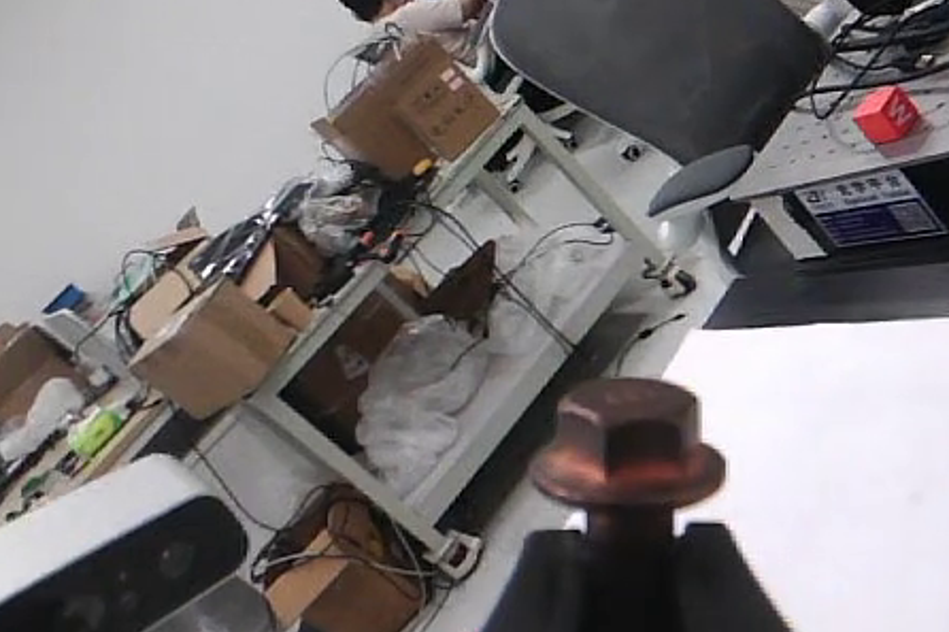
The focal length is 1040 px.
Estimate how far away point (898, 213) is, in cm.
74.9
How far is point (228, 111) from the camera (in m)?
3.547
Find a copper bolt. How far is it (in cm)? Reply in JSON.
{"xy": [626, 458], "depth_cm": 9.5}
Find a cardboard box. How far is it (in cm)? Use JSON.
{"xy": [220, 345], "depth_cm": 208.2}
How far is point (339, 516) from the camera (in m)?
2.350
